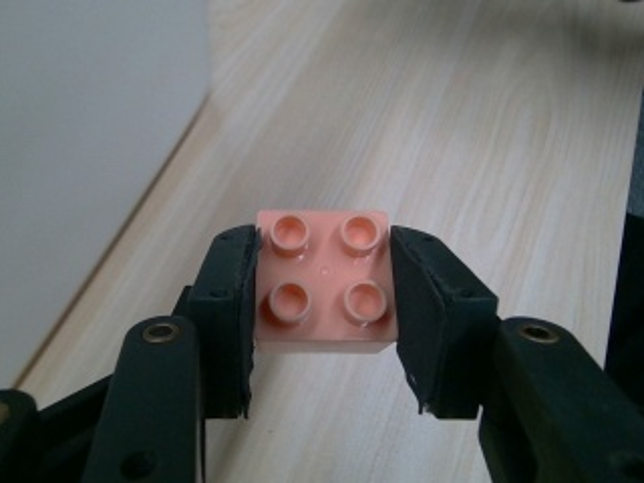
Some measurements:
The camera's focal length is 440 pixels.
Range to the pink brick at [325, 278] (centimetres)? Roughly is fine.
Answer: 11 cm
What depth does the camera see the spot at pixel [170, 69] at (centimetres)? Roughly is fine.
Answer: 17 cm
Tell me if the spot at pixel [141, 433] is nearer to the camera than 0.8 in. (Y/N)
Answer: N
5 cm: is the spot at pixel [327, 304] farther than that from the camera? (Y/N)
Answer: Y
